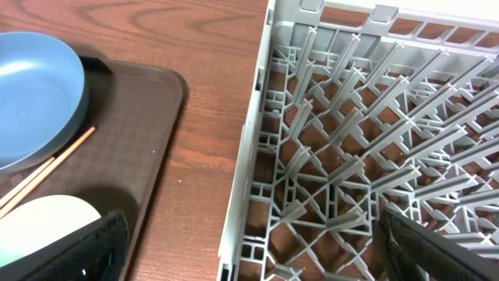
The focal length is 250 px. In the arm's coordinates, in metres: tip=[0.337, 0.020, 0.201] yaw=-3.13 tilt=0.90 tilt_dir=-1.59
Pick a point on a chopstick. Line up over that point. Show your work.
Chopstick: pixel (39, 178)
Going straight down, the gripper lands at: (241, 252)
Gap right in the picture ≈ -0.243 m
Gap up in the picture ≈ 0.081 m
Picture right, in the arm's axes = (cos(yaw), sin(yaw)) = (cos(-3.13), sin(-3.13)) = (-1.000, -0.012)
Picture up, in the arm's axes = (-sin(yaw), cos(yaw)) = (0.012, -1.000)
Move = gap right × picture right + gap up × picture up = -0.243 × (-1.000, -0.012) + 0.081 × (0.012, -1.000) = (0.244, -0.078) m
Goal = tip + move = (0.337, 0.020) + (0.244, -0.078) = (0.581, -0.058) m
Distance to move = √(0.244² + (-0.078)²) = 0.256 m
Lined up already (within 0.02 m)? 0.256 ≥ 0.02, so no
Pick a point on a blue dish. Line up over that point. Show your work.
Blue dish: pixel (44, 94)
Going straight down, the gripper lands at: (241, 252)
Gap right in the picture ≈ -0.279 m
Gap up in the picture ≈ 0.200 m
Picture right, in the arm's axes = (cos(yaw), sin(yaw)) = (cos(-3.13), sin(-3.13)) = (-1.000, -0.012)
Picture up, in the arm's axes = (-sin(yaw), cos(yaw)) = (0.012, -1.000)
Move = gap right × picture right + gap up × picture up = -0.279 × (-1.000, -0.012) + 0.200 × (0.012, -1.000) = (0.281, -0.197) m
Goal = tip + move = (0.337, 0.020) + (0.281, -0.197) = (0.618, -0.177) m
Distance to move = √(0.281² + (-0.197)²) = 0.343 m
Lined up already (within 0.02 m)? 0.343 ≥ 0.02, so no
